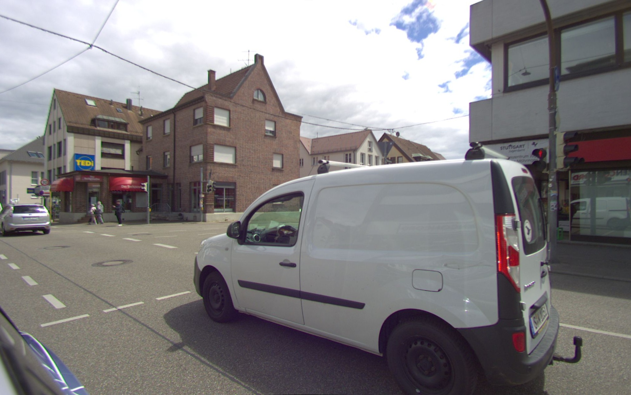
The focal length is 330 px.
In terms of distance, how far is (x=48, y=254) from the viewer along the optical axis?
9573mm

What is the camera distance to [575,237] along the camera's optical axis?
72.1 inches

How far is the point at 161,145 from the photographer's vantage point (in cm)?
3104

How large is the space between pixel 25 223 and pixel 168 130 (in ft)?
56.9

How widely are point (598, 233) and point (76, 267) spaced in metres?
9.26

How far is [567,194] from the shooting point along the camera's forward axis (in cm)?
189

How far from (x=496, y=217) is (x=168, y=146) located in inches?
1247

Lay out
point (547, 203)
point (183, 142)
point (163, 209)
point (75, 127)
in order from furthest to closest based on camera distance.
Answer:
point (75, 127) → point (163, 209) → point (183, 142) → point (547, 203)

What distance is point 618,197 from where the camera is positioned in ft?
5.72

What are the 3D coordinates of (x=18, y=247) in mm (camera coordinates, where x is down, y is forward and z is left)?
(1680, 11048, 9855)

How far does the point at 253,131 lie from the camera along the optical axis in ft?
95.4

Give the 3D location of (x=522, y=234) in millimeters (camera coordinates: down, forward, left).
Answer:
(223, 1961, -1269)

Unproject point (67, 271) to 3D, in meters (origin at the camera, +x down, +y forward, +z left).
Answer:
(1.59, 7.16, 5.31)

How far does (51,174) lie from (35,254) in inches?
1746

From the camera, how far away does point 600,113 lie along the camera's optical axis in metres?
9.72

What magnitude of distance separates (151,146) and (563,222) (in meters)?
35.4

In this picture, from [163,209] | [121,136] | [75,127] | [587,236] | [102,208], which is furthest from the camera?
[121,136]

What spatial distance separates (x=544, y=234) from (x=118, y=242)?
45.2 feet

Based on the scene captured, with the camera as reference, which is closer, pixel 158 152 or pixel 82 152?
pixel 158 152

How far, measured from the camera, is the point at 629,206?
1.72 meters

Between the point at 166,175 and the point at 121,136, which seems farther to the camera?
the point at 121,136

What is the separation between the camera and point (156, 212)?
29770 mm

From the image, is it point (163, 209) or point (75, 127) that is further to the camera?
point (75, 127)
